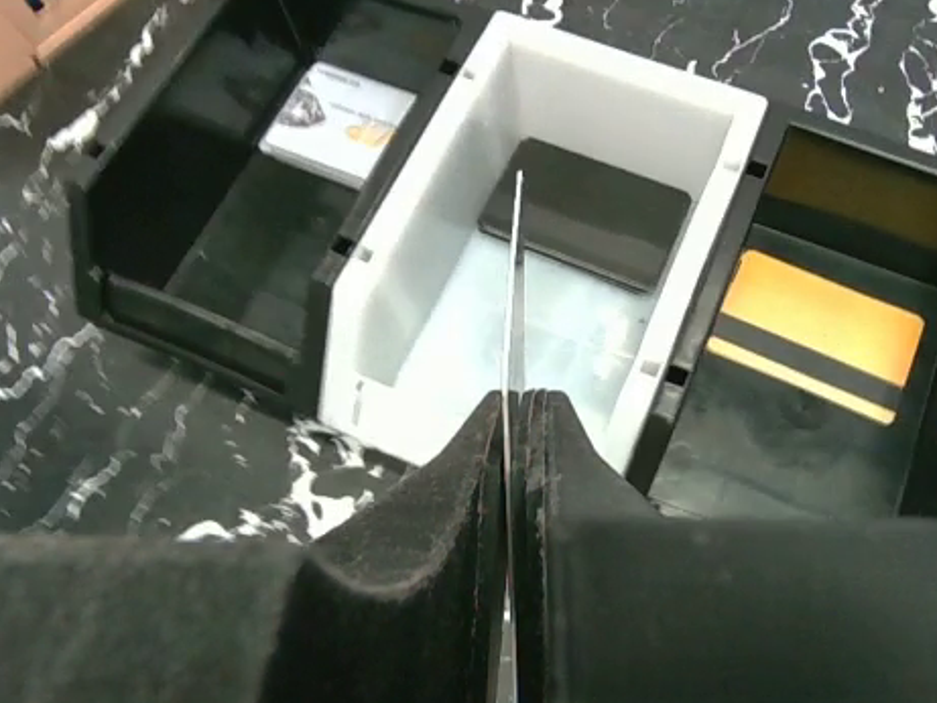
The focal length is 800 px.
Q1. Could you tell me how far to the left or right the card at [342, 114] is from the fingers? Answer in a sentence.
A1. Measured sideways from the fingers, the position of the card at [342, 114] is 10 cm to the left.

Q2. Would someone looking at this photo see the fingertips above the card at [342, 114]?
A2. No.

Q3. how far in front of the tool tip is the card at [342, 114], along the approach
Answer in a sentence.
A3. Only counting the approach direction, the card at [342, 114] is forward of the fingertip plane by 25 cm.

